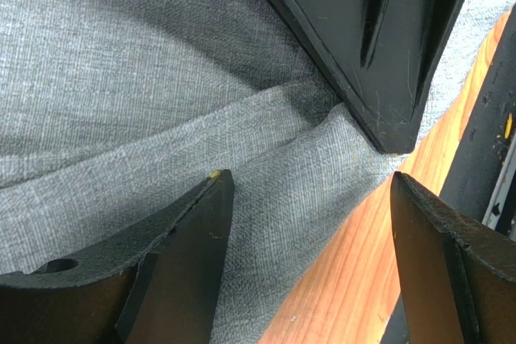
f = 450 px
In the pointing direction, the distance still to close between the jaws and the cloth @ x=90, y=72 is three centimetres.
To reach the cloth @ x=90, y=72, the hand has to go left.
